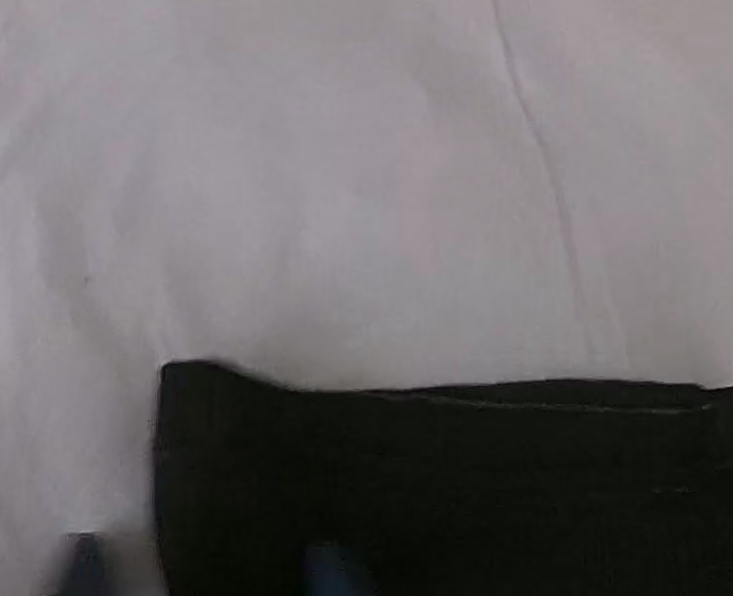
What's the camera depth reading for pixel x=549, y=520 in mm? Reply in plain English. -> Maybe 171 mm.
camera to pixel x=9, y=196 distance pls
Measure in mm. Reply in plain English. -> Pixel x=9, y=196 sits about 174 mm away.
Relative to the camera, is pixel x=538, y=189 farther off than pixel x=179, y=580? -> yes
